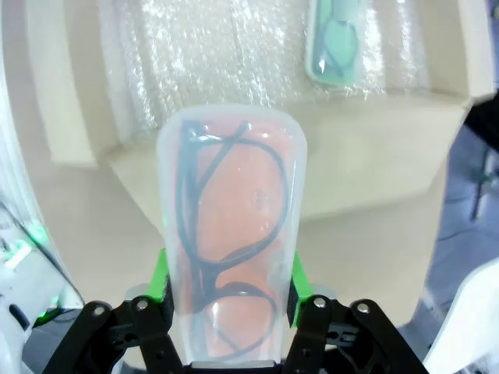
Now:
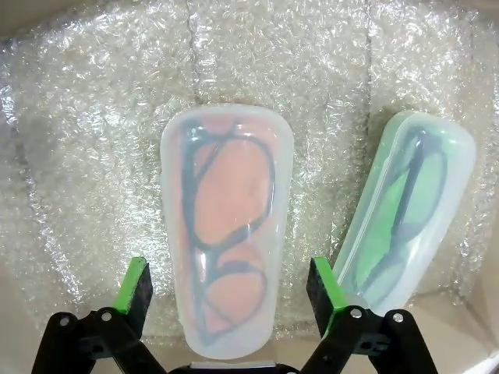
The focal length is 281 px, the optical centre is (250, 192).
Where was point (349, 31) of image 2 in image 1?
out of view
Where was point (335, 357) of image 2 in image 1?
on the gripper
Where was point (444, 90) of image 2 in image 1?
out of view
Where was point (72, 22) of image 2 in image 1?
out of view
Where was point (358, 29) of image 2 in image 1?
out of view
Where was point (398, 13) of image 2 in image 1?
out of view
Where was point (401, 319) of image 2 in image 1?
on the gripper
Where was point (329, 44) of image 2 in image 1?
out of view
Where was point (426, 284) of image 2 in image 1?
[387, 76]
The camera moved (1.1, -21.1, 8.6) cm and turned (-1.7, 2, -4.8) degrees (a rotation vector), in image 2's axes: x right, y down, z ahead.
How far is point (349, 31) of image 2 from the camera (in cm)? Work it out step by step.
Same point in image 1: out of view, so can't triangulate
Depth ≈ 11.8 cm
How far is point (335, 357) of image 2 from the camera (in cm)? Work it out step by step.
Same point in image 1: it moves with the camera, so can't triangulate
Depth ≈ 7.5 cm
